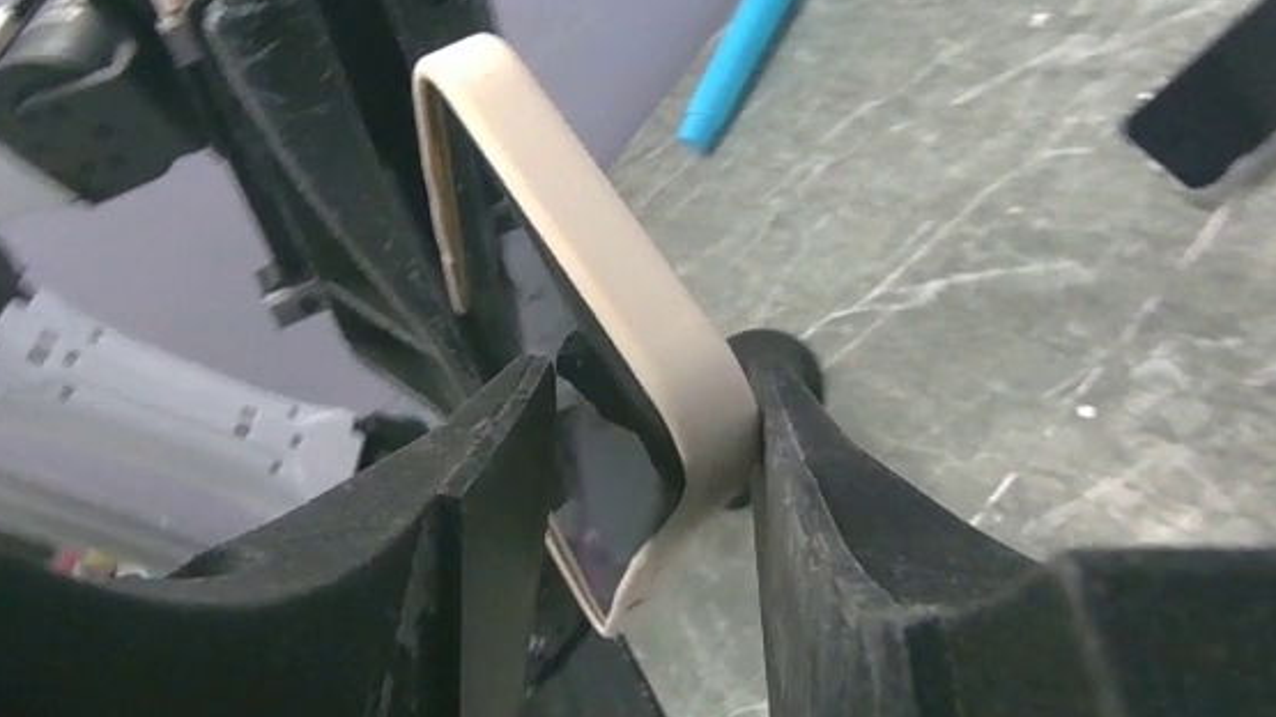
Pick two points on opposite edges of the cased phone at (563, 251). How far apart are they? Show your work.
Actual size ≈ 7.3 cm
Edges: (479, 36), (679, 545)
Size in pixels = √((679 − 479)² + (545 − 36)²) = 547 px
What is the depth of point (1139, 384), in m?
0.430
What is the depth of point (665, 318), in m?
0.121
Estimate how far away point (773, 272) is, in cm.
64.3
